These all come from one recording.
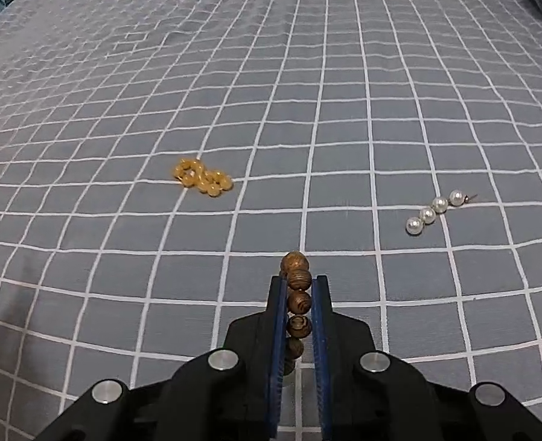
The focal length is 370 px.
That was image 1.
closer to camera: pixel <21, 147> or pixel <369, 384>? pixel <369, 384>
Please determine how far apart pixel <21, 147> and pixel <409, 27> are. 556 millimetres
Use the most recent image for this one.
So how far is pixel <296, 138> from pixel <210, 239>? 123 millimetres
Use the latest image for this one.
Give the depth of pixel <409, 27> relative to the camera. 465 millimetres
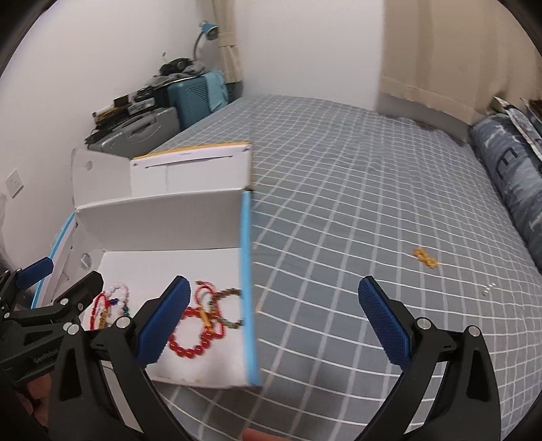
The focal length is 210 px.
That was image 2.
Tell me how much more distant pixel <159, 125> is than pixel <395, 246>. 424 millimetres
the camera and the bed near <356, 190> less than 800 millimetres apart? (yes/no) yes
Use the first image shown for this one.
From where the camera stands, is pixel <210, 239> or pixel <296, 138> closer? pixel <210, 239>
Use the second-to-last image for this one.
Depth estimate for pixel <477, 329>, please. 192 millimetres
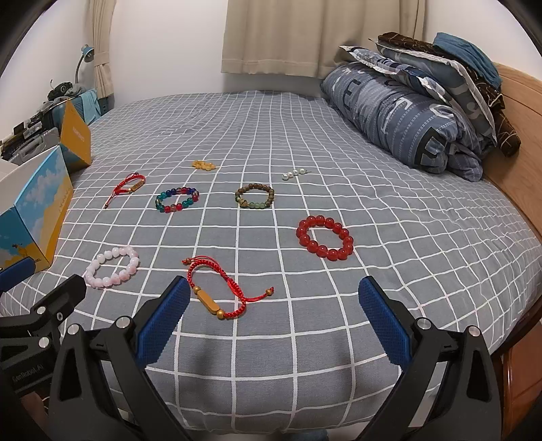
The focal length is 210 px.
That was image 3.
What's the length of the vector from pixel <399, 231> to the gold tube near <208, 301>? 279 millimetres
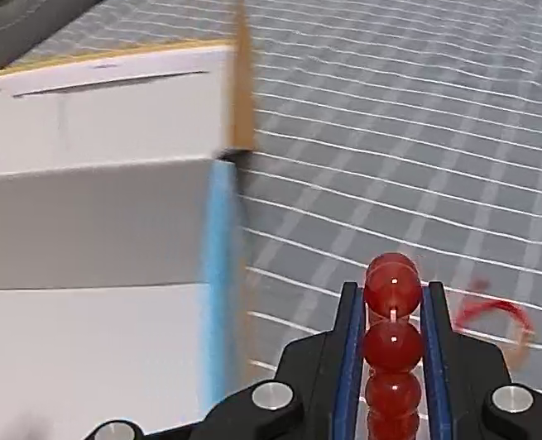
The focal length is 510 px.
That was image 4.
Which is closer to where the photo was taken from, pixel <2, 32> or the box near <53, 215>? the box near <53, 215>
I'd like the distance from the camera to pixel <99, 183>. 330 millimetres
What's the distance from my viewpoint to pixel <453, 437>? 69 millimetres
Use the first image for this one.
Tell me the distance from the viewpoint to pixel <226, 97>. 383 millimetres
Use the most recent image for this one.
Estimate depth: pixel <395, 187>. 463 millimetres
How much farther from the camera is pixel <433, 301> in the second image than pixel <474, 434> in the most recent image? 186 millimetres
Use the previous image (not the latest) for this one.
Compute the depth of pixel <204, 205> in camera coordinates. 293 millimetres
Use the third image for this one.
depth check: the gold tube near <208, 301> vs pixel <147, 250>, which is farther pixel <147, 250>
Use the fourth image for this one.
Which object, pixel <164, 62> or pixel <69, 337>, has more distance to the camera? pixel <164, 62>
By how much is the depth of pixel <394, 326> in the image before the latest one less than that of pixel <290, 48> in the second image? 814 millimetres
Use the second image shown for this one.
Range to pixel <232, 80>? 1019 millimetres
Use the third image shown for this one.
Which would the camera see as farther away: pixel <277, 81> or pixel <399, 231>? pixel <277, 81>
